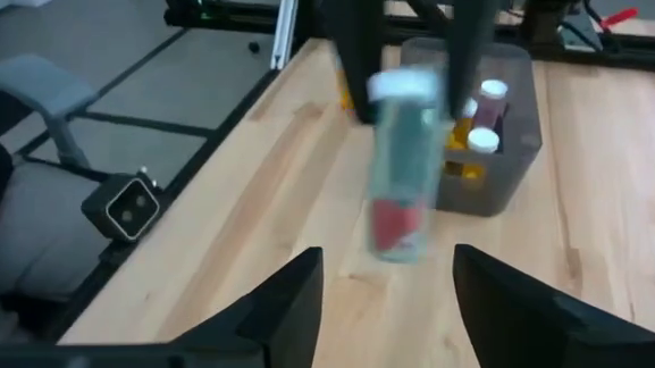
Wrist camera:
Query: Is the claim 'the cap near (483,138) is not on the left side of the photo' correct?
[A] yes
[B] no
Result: A
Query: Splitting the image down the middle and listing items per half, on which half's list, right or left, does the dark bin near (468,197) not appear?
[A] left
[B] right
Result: A
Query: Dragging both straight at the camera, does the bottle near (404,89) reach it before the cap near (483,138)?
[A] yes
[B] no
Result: A
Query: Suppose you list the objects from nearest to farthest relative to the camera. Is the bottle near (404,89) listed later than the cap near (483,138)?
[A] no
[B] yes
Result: A
